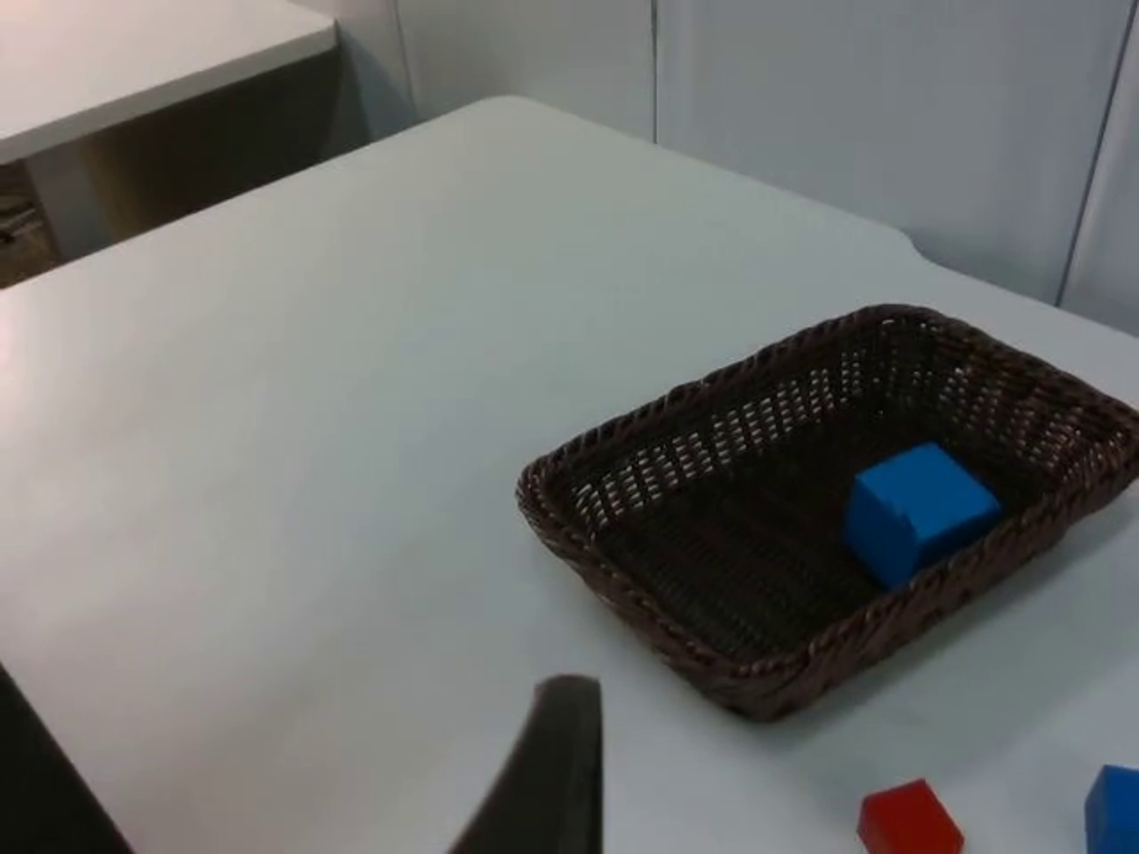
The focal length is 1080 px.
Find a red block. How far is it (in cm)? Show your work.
Location: (908, 821)
Edges: (860, 816), (949, 816)
Size in pixels = 949 - 860 = 89 px
Physical size ~ 3.5 cm
Distance from the camera = focal length * physical size / size in pixels = 1080 * 3.5 / 89 = 42.5 cm
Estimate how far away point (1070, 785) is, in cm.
48.0
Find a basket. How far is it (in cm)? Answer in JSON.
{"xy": [712, 536], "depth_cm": 59.4}
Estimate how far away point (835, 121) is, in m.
0.863
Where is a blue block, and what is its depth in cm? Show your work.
Location: (917, 513)
Edges: (851, 548), (970, 473)
Size in pixels = sqrt((970 - 851)**2 + (548 - 473)**2) = 141 px
Physical size ~ 7.0 cm
Distance from the camera = focal length * physical size / size in pixels = 1080 * 7.0 / 141 = 53.6 cm
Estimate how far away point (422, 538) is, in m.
0.623
